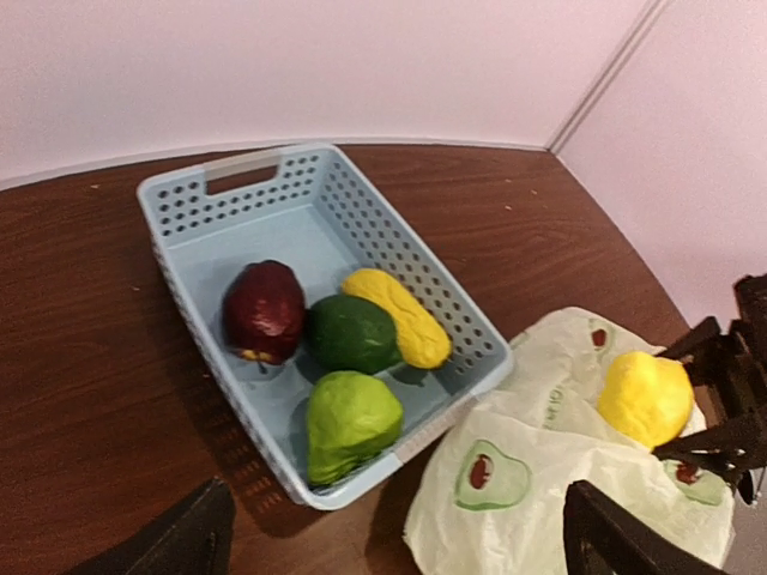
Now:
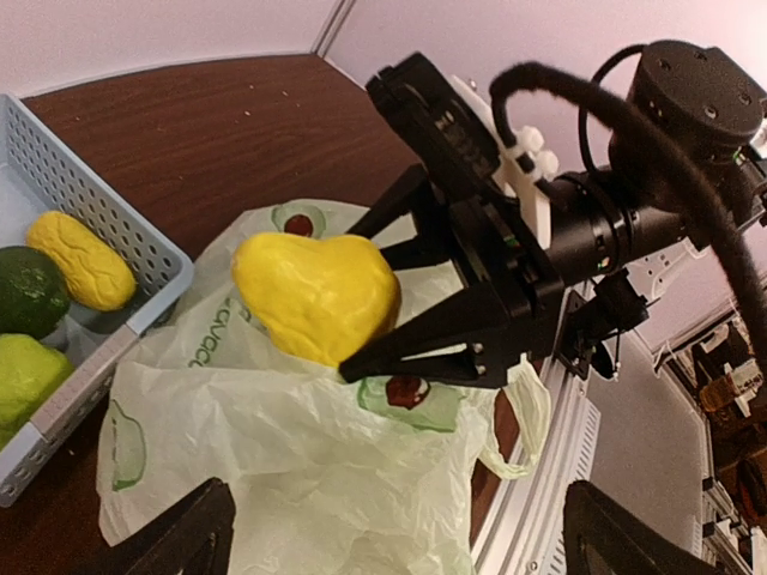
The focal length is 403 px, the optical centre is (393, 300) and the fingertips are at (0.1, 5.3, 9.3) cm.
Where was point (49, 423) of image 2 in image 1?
[410, 455]
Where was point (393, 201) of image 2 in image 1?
[696, 341]
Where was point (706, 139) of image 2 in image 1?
out of view
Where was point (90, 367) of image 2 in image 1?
[449, 415]
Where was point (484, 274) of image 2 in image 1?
[752, 407]
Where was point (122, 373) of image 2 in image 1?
[491, 423]
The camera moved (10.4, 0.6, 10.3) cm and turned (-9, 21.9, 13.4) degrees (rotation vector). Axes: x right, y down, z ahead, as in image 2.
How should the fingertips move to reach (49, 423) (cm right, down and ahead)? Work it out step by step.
In image 1: (410, 455)
Lens distortion: too large to triangulate
Estimated depth ≈ 14.2 cm
Right of the camera ≈ -16.9 cm
Down from the camera ≈ 6.1 cm
Offset = (right, down, depth) − fingertips = (-16.9, 6.1, 14.2) − (0.1, 5.3, 9.3) = (-17.0, 0.8, 4.9) cm
Between the fingers? no
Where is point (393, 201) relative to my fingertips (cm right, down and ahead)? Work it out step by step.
In image 1: (696, 341)
Lens distortion: too large to triangulate
Estimated depth ≈ 20.6 cm
Right of the camera = (x − centre x) × depth / focal length = (393 − 393) × 20.6 / 403 = 0.0 cm
Down from the camera = (y − centre y) × depth / focal length = (201 − 300) × 20.6 / 403 = -5.1 cm
Offset = (right, down, depth) − fingertips = (0.0, -5.1, 20.6) − (0.1, 5.3, 9.3) = (-0.1, -10.4, 11.3) cm
Between the fingers? no
